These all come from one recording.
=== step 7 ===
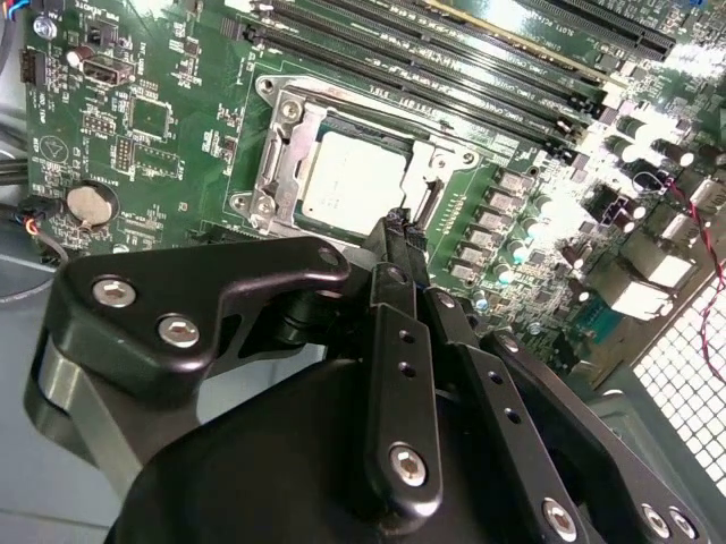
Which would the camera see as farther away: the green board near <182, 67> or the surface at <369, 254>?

green board near <182, 67>

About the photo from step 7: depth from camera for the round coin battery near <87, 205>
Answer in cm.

20.9

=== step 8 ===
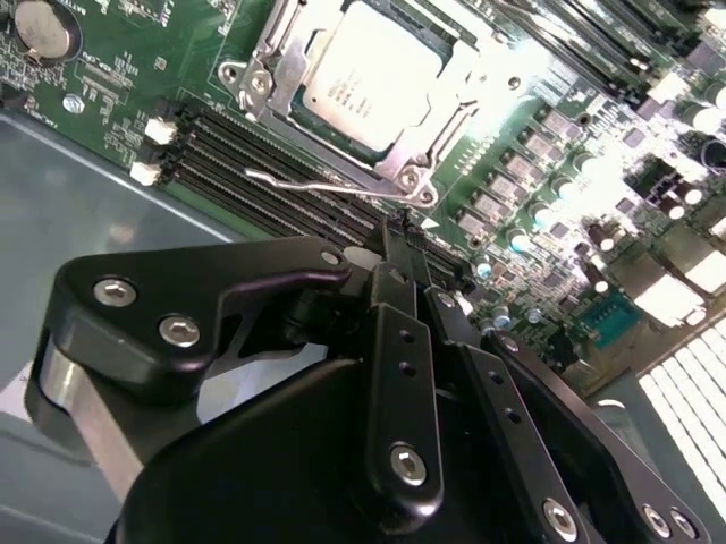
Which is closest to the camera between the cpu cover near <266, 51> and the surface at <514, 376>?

surface at <514, 376>

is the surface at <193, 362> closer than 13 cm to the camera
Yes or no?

yes

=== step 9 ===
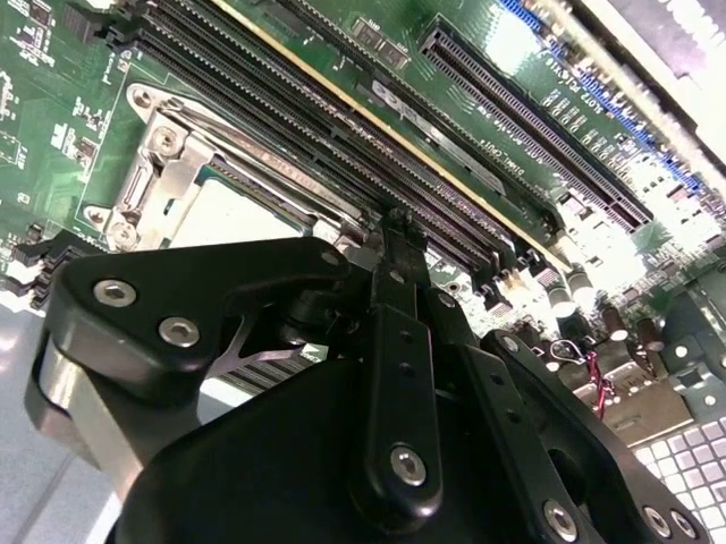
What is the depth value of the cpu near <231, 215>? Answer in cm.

15.5

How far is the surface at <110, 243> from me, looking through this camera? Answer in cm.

16.9

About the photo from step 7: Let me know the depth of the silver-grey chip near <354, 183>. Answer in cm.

20.3

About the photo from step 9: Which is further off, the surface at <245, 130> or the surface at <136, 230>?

surface at <136, 230>

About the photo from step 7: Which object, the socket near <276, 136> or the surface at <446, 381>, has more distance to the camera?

socket near <276, 136>

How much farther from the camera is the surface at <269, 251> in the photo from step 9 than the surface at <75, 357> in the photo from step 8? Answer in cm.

3.5

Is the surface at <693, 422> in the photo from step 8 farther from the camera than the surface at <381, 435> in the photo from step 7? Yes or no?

yes

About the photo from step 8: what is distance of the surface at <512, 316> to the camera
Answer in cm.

22.7

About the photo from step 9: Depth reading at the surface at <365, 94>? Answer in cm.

12.5

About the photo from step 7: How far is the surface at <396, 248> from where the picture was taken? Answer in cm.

14.3

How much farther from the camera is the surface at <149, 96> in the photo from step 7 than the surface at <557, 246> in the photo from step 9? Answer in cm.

5.2

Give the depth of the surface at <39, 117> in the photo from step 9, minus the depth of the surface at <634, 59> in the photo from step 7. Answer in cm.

-3.7

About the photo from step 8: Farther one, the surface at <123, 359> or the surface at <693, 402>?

surface at <693, 402>

